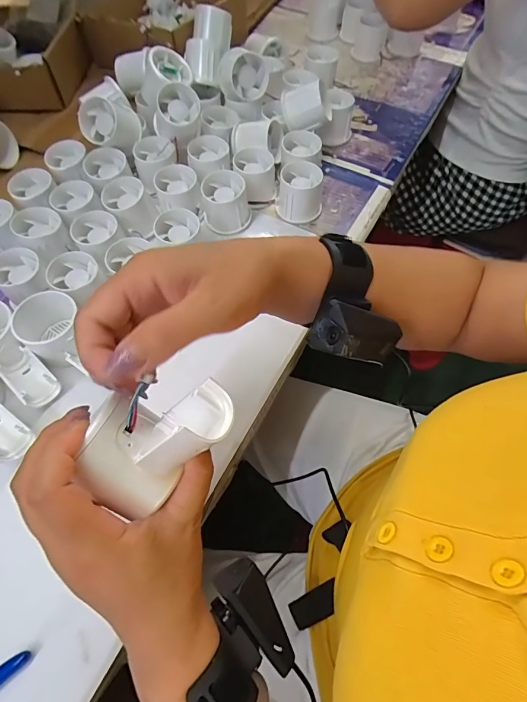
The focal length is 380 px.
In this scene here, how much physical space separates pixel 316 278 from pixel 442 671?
0.675ft

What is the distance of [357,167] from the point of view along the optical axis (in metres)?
0.539

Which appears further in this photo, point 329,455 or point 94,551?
point 329,455

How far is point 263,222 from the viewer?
0.498 m

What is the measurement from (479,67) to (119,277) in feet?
2.466

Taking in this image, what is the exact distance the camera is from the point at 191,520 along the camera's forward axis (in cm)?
21.6

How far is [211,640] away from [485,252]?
2.763 feet

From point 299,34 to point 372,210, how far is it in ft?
1.625

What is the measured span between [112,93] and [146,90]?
0.045 meters

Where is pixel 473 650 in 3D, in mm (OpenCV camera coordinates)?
(90, 128, 164)

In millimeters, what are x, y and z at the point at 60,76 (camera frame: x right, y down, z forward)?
(-341, -463, 648)

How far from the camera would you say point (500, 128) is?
0.624 metres

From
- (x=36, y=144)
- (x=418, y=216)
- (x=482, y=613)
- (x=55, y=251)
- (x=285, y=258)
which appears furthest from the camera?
(x=418, y=216)

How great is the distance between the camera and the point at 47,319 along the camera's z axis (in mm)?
401

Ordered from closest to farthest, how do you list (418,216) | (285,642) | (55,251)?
(285,642), (55,251), (418,216)

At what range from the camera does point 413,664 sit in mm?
180

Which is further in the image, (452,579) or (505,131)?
(505,131)

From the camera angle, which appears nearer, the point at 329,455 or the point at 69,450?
the point at 69,450

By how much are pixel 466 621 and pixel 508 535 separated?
42mm

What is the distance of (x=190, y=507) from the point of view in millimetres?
217

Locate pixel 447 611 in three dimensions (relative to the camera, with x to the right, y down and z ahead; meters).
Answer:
(0.085, 0.121, 0.178)

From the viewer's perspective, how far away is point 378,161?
0.544 meters

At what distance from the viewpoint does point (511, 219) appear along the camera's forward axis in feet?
2.476
